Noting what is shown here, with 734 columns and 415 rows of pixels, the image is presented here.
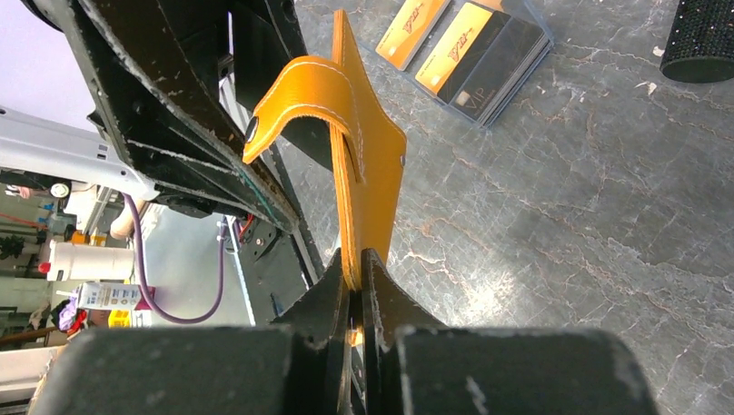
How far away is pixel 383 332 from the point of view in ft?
0.236

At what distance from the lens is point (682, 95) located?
24.9 centimetres

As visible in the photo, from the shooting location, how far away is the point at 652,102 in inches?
10.23

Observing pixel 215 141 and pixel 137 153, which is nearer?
pixel 215 141

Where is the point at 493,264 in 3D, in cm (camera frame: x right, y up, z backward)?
(10.1, -4.6, -31.5)

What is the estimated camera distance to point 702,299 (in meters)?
0.224

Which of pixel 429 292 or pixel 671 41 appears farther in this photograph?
pixel 429 292

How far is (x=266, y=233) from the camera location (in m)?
0.543

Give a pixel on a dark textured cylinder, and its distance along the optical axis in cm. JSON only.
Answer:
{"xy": [714, 32], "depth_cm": 21.6}

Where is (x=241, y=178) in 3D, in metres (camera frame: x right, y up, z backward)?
(-0.055, 0.013, -0.169)

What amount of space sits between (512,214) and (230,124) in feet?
0.772

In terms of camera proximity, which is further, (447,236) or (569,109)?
(447,236)

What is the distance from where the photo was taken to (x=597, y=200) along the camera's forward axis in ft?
0.892

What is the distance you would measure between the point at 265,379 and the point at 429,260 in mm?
336

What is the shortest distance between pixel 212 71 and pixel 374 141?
0.090 meters

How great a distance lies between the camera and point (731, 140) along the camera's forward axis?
22.9 centimetres

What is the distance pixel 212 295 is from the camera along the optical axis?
631 millimetres

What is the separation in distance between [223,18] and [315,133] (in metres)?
0.065
